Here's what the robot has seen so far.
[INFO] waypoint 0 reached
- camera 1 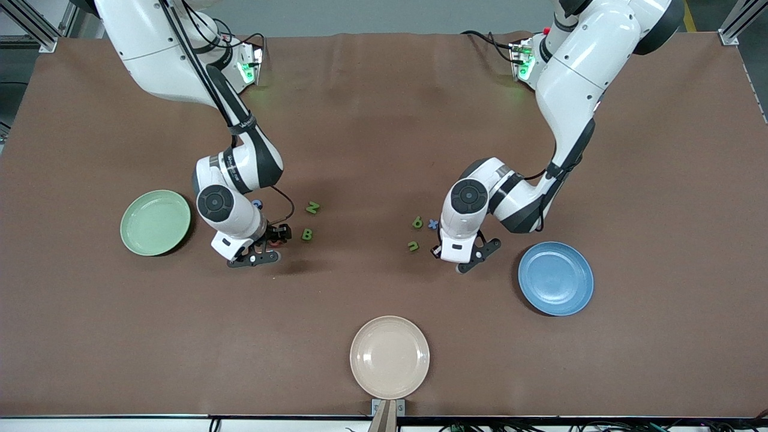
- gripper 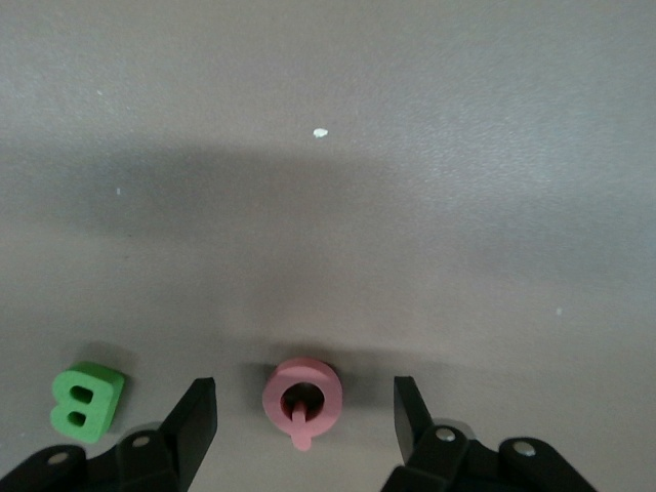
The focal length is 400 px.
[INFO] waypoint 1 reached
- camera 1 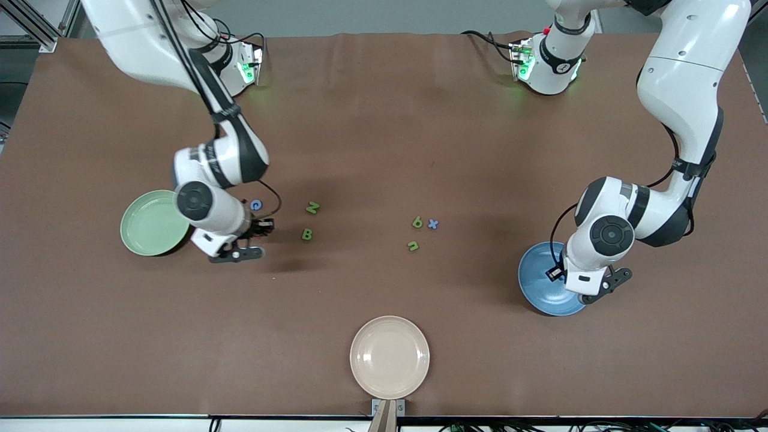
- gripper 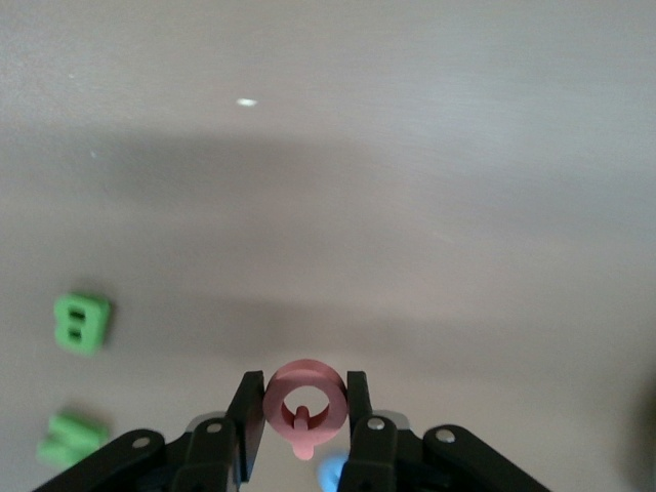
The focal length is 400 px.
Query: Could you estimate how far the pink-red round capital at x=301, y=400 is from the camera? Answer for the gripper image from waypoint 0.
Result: 16.7 cm
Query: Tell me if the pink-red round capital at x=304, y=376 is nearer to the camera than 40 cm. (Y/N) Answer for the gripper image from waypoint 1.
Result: Y
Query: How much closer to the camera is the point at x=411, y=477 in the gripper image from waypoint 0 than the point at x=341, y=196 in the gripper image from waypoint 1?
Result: 11.6 cm
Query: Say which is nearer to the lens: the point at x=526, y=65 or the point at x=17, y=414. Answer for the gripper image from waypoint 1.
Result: the point at x=526, y=65
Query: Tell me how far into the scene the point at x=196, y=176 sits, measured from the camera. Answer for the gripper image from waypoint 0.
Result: 15.3 cm
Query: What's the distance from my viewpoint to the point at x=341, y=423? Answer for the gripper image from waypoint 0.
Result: 17.2 cm
